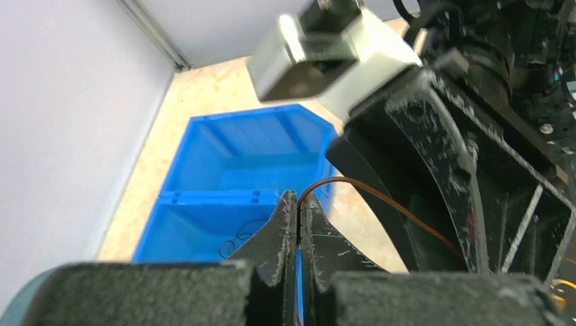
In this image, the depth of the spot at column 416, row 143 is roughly 0.15 m.
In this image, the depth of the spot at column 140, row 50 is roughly 0.88 m.
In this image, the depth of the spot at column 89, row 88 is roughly 0.74 m.
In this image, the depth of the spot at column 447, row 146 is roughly 0.14 m.
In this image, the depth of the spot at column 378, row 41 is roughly 0.16 m.
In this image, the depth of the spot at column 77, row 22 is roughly 0.73 m.
